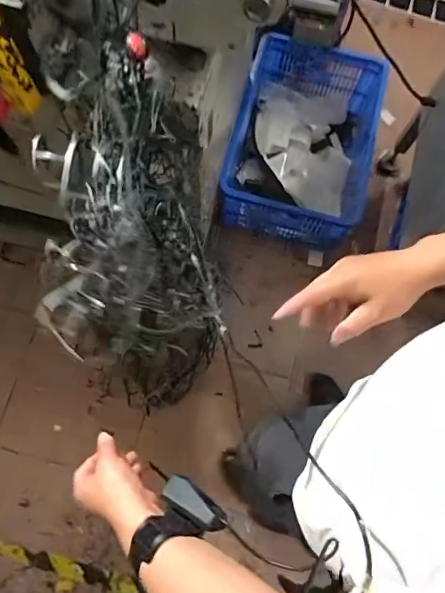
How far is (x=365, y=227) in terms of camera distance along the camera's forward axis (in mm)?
1403

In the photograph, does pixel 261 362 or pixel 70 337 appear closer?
pixel 70 337

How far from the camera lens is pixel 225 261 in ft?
4.518

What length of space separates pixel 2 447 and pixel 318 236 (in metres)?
1.127

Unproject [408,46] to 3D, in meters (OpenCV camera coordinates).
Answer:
(0.452, -0.610, 1.049)

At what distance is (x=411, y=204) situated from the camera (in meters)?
1.336

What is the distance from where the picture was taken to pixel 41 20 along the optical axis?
2.179ft

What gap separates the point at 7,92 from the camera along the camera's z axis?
0.645 meters

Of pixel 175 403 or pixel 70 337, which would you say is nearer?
pixel 70 337

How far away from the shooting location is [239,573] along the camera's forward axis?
1.280 feet

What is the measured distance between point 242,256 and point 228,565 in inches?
41.61

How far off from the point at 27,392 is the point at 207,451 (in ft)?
1.901

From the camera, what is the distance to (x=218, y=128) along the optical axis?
1227 millimetres

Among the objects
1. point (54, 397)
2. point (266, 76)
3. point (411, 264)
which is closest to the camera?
point (411, 264)

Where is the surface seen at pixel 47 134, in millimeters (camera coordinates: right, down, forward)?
(-354, -330, 874)

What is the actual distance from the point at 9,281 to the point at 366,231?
45.96 inches

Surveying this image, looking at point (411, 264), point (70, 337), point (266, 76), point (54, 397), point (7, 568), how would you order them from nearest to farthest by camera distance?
point (411, 264), point (70, 337), point (7, 568), point (54, 397), point (266, 76)

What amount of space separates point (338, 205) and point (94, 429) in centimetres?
103.8

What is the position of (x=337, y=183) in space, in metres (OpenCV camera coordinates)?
(0.384, -0.376, 1.438)

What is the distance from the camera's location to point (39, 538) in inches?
43.75

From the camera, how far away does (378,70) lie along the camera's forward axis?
1.376 metres

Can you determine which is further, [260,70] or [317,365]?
[260,70]

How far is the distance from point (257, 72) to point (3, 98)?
3.333 ft
